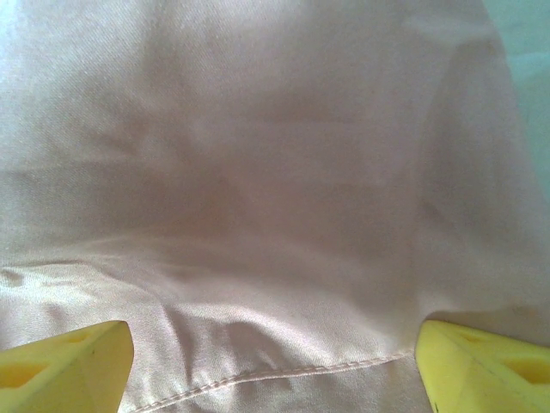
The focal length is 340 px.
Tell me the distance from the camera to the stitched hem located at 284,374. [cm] Roughly 10.5 cm
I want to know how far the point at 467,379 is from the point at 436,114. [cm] Roughly 6.1 cm
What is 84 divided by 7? 84 divided by 7 is 12.
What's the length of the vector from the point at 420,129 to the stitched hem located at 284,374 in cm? Roughly 8.1 cm
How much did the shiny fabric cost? I can't tell its price from a photo.
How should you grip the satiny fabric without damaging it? Pinch a fold gently
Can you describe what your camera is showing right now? A pale pinkish, satiny piece of fabric with soft wrinkles fills most of the view, and a line of stitching runs across its lower part. Yellow gripper fingers show at the two bottom corners, and a pale green surface is visible at the upper right.
